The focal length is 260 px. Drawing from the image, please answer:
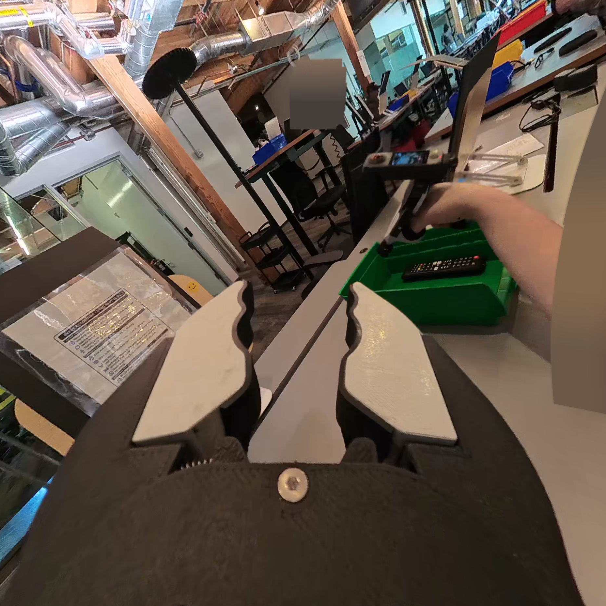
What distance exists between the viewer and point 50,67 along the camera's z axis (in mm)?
2271

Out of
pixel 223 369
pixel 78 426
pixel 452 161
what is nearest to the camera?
pixel 223 369

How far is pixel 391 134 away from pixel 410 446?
5.397 meters

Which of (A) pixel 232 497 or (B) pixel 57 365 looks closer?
(A) pixel 232 497

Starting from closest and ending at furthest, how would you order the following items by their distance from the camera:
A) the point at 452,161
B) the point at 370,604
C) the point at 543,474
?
the point at 370,604
the point at 543,474
the point at 452,161

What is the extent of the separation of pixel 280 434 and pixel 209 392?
0.494m

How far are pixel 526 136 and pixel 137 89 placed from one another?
3.207 meters

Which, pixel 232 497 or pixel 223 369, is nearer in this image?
pixel 232 497

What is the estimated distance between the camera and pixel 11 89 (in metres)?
2.565

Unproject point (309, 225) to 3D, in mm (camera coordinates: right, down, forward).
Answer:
(96, -1402, 4762)

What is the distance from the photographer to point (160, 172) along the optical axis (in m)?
4.295

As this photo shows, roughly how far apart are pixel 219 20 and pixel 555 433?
19.475ft

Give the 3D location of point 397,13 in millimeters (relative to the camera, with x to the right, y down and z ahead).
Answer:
(1754, -5416, 4907)

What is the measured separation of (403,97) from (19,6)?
4.517 metres

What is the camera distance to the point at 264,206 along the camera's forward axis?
2074mm

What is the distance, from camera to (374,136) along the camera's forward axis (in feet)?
4.156

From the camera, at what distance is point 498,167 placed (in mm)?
911

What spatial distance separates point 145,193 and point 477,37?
5.759m

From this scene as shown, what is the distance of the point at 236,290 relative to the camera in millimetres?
116

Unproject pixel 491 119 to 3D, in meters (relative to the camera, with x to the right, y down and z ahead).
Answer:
(0.975, -0.954, 1.369)

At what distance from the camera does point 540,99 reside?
3.657 ft

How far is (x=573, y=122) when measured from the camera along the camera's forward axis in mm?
875

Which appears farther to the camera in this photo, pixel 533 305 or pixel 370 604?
pixel 533 305
